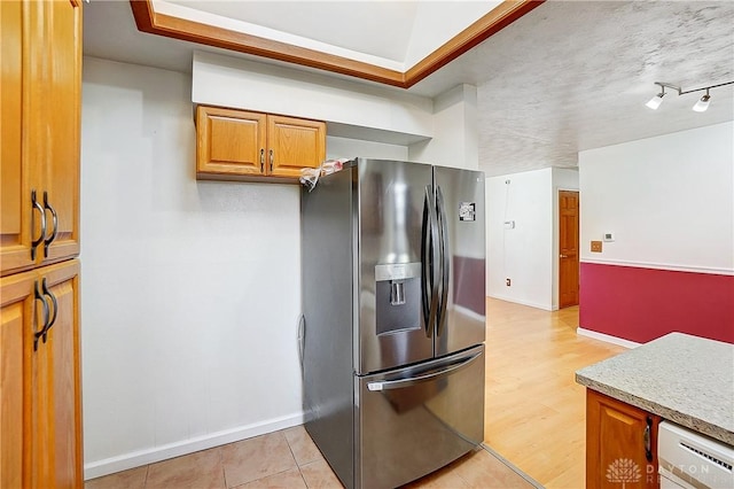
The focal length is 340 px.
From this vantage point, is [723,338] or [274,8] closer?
[274,8]

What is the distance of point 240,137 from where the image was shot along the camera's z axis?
6.46 ft

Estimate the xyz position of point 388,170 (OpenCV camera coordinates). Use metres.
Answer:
(0.11, -0.37, 1.72)

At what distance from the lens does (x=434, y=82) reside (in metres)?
2.27

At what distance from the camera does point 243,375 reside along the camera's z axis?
2.29 metres

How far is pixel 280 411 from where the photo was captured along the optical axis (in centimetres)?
241

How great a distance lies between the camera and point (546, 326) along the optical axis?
484 cm

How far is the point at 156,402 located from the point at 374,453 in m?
1.37

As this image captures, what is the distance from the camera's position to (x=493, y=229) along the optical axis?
267 inches

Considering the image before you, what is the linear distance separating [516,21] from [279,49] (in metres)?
1.25

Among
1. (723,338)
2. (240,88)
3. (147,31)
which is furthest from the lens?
(723,338)

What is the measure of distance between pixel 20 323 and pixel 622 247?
16.6 ft

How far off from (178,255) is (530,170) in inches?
224

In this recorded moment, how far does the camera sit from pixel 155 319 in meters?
2.07

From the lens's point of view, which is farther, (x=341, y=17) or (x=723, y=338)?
(x=723, y=338)

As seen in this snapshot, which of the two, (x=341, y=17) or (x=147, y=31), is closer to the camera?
(x=147, y=31)

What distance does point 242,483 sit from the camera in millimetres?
1883

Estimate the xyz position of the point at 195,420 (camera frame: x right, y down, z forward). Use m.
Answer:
(-1.09, 1.12, 2.17)

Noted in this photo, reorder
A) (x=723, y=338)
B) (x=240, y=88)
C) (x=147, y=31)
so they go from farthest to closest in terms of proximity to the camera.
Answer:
(x=723, y=338)
(x=240, y=88)
(x=147, y=31)

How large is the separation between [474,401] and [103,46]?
2.88 meters

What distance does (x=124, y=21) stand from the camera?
1.61 meters

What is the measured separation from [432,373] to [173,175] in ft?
6.35

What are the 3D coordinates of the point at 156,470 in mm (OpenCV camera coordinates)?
(-1238, 1326, 1996)
